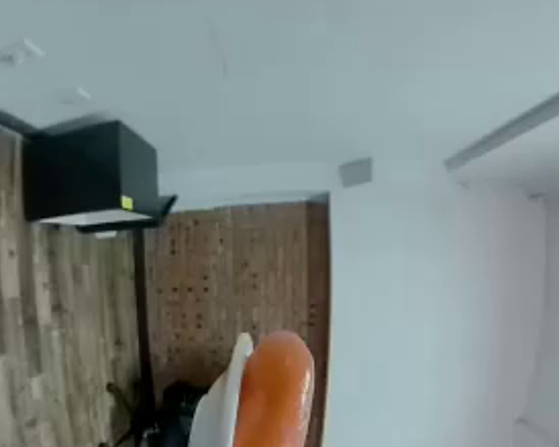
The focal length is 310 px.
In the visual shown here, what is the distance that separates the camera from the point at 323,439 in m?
1.846

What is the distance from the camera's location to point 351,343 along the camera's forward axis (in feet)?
6.376

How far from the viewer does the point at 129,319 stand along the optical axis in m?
1.893

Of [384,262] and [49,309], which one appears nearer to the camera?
[49,309]

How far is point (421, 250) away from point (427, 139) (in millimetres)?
726

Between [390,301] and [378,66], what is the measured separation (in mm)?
1428

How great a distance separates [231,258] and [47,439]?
62.86 inches

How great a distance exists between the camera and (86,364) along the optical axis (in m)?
1.291

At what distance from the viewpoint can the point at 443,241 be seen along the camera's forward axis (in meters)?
2.049

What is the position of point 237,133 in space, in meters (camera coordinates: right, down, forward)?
(-0.184, -0.427, 1.493)

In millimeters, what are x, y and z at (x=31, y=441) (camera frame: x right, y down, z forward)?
(-997, 844, 754)

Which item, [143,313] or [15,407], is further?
[143,313]

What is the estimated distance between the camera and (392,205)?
2060 millimetres

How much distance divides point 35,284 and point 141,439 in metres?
1.325

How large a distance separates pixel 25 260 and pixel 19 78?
2.328 feet

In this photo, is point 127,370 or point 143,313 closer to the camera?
point 127,370

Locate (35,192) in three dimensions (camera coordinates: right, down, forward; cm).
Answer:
(-95.9, -19.2, 103.3)

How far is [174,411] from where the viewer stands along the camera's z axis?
4.753ft

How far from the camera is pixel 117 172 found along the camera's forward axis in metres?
1.051

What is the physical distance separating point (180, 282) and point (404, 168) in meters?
1.635

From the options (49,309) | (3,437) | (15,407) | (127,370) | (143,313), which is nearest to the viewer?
(3,437)

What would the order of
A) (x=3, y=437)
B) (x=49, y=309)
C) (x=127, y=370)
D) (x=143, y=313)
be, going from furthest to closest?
1. (x=143, y=313)
2. (x=127, y=370)
3. (x=49, y=309)
4. (x=3, y=437)

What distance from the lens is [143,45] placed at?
2.620ft
